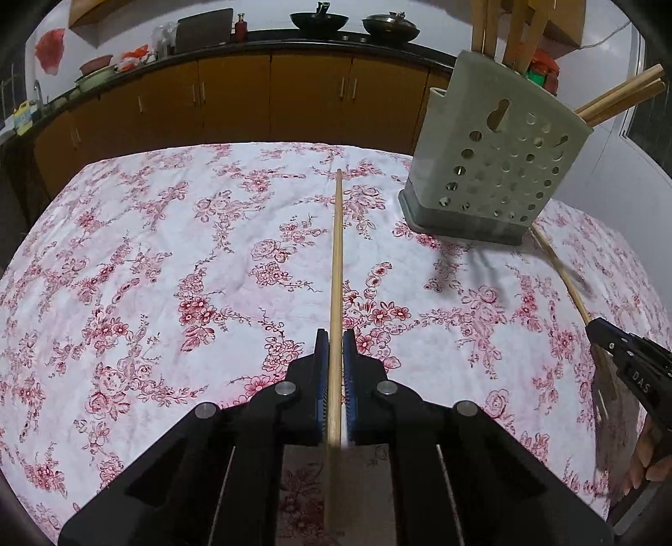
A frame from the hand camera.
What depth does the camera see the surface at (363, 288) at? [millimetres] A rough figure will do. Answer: Around 157 millimeters.
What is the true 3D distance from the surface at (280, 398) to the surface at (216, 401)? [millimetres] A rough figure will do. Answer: Around 57 millimeters.
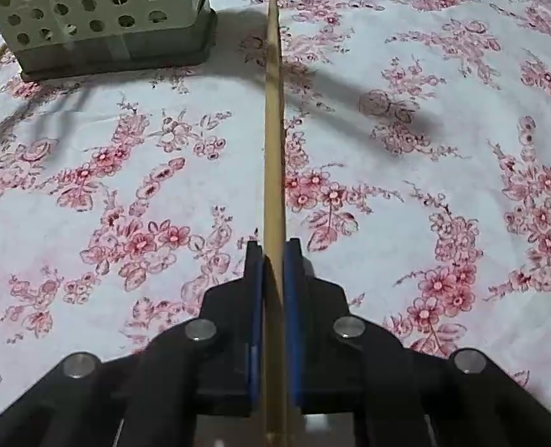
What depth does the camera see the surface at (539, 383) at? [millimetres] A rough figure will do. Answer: Around 105 millimeters.
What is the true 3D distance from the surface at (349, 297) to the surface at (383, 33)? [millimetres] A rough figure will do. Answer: Around 161 millimeters.
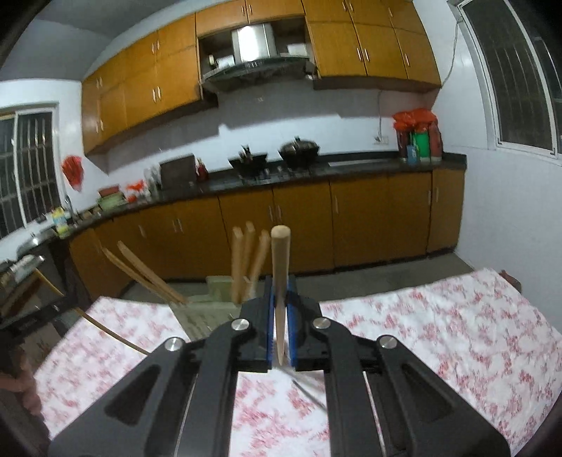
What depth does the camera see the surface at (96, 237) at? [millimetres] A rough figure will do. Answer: Around 1357 millimeters.
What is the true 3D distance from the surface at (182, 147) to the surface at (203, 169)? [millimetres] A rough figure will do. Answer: Around 348 millimeters.
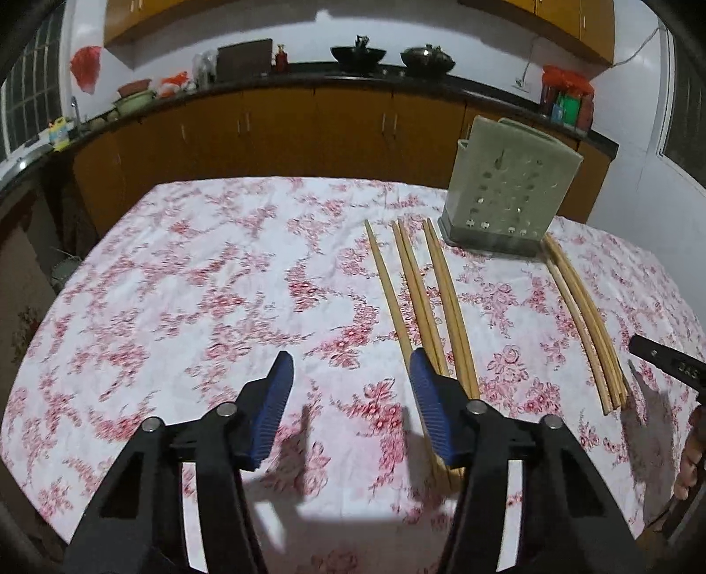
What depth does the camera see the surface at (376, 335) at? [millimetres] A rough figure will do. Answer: Around 197 millimeters.
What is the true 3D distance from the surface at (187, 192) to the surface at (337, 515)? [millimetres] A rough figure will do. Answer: Around 442 millimeters.
